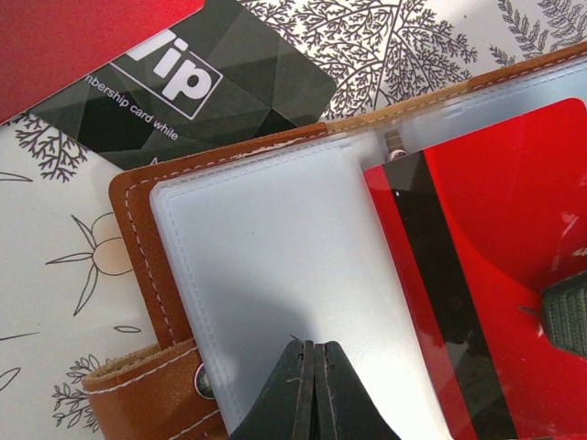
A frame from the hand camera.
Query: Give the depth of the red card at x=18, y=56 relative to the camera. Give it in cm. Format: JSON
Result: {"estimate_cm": 9.0}
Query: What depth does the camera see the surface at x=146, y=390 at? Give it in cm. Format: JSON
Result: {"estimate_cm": 8.8}
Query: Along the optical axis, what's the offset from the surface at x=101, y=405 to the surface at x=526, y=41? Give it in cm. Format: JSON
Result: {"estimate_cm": 5.2}
